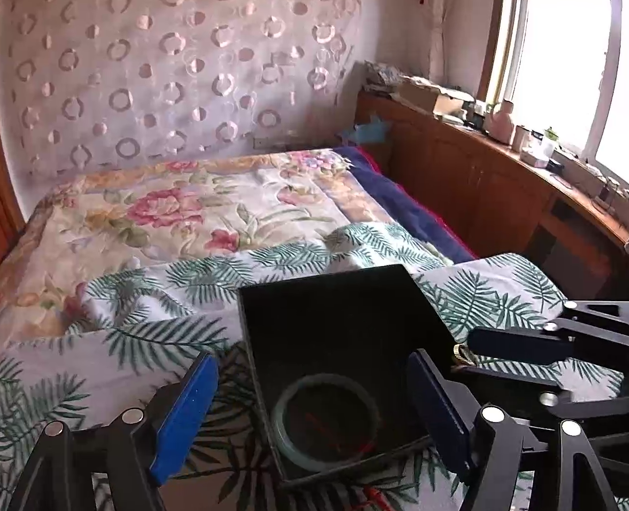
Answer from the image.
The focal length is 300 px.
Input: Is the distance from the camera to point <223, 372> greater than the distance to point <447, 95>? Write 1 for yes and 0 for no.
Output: 0
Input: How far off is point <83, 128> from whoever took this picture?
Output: The depth is 130.2 centimeters.
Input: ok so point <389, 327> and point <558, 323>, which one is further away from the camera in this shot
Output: Looks like point <389, 327>.
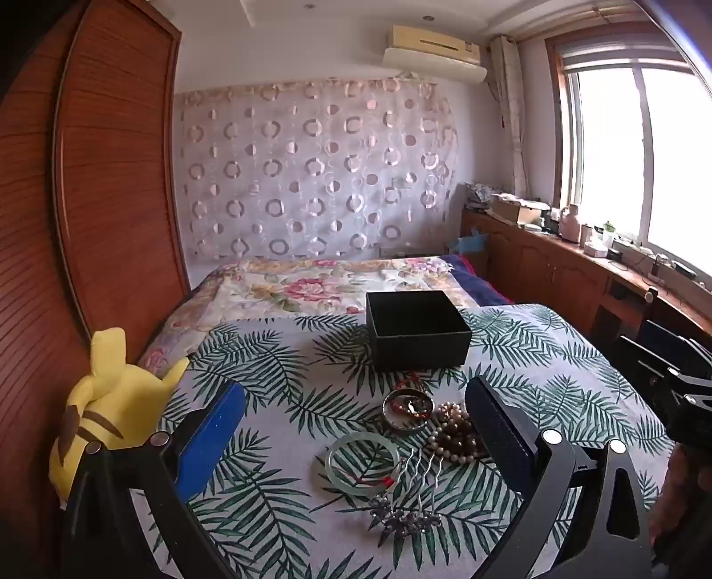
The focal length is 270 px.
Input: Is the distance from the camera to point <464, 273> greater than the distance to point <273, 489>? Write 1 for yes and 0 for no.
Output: 1
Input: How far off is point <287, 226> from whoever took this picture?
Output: The depth is 208.1 centimeters.
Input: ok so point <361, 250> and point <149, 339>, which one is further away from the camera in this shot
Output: Looks like point <361, 250>.
